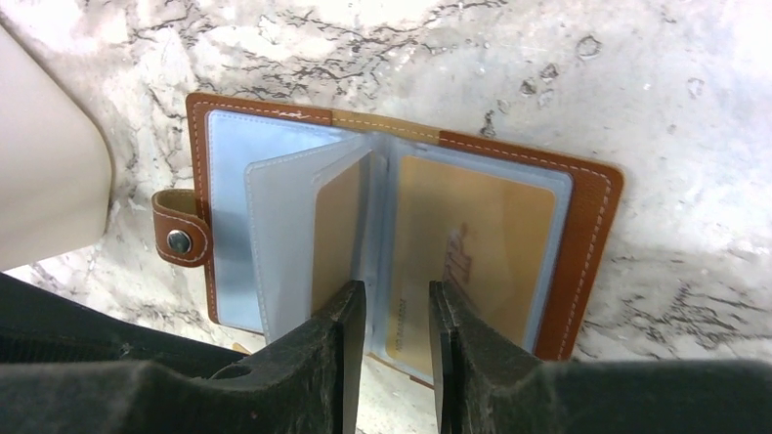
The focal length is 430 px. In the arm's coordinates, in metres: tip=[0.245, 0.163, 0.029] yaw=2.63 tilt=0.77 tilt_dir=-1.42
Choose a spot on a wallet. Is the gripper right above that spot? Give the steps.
Wallet: at (340, 195)
Going straight down, the gripper lands at: (415, 278)
Offset right in the image ≈ -0.009 m
Offset up in the image ≈ 0.035 m
Image right, in the arm's axes = (cos(yaw), sin(yaw)) = (cos(2.63), sin(2.63)) = (-0.872, 0.490)
Image up, in the arm's axes = (-sin(yaw), cos(yaw)) = (-0.490, -0.872)
Move = offset right × image right + offset up × image up = -0.009 × (-0.872, 0.490) + 0.035 × (-0.490, -0.872) = (-0.009, -0.035) m
Target = tip + move = (0.245, 0.163) + (-0.009, -0.035) = (0.236, 0.128) m
Distance to move = √((-0.009)² + (-0.035)²) = 0.036 m
Lined up (within 0.02 m)? 0.036 ≥ 0.02, so no
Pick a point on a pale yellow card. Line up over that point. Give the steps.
Pale yellow card: at (473, 215)
Going straight down, the gripper lands at: (415, 278)
Offset right in the image ≈ 0.023 m
Offset up in the image ≈ 0.027 m
Image right, in the arm's axes = (cos(yaw), sin(yaw)) = (cos(2.63), sin(2.63)) = (-0.872, 0.490)
Image up, in the arm's axes = (-sin(yaw), cos(yaw)) = (-0.490, -0.872)
Move = offset right × image right + offset up × image up = 0.023 × (-0.872, 0.490) + 0.027 × (-0.490, -0.872) = (-0.033, -0.012) m
Target = tip + move = (0.245, 0.163) + (-0.033, -0.012) = (0.212, 0.151) m
Distance to move = √((-0.033)² + (-0.012)²) = 0.035 m
Lined up already (within 0.02 m)? 0.035 ≥ 0.02, so no
